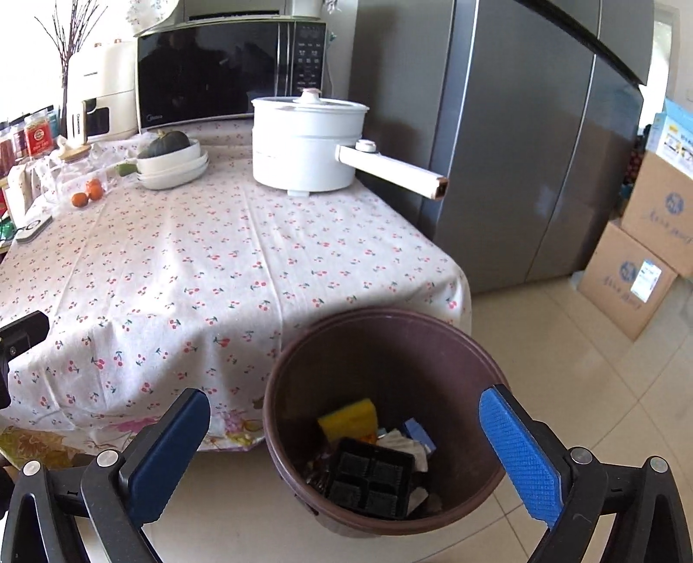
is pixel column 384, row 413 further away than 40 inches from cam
no

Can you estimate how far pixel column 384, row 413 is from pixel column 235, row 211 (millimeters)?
Estimated: 422 millimeters.

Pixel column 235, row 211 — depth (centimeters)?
It's roughly 49.8 centimeters from the lens.

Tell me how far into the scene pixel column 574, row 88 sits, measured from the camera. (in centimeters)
It's about 51.7 centimeters away.

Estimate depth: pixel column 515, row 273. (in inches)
It's 34.0 inches away.

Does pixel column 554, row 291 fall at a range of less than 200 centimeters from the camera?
yes

